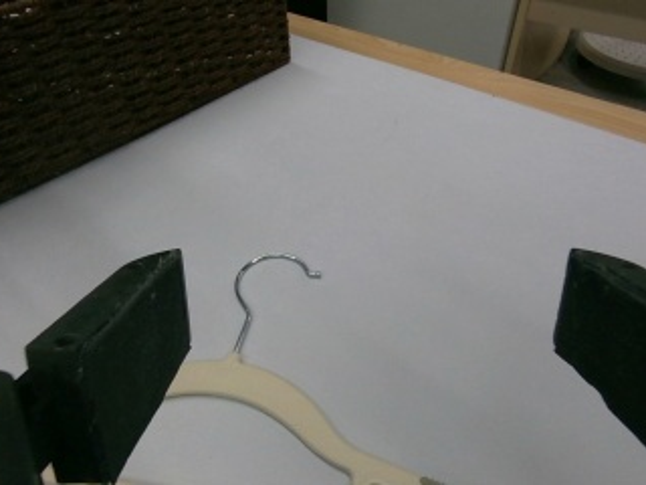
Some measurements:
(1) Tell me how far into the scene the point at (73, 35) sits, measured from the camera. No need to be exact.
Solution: 13 inches
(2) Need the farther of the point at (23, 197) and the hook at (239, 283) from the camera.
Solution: the point at (23, 197)
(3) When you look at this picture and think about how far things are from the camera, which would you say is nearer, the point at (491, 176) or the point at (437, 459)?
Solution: the point at (437, 459)
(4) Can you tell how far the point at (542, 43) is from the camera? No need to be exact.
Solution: 60 inches
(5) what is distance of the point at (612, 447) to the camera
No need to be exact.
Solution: 8 inches
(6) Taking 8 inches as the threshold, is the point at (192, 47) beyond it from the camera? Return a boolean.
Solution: true
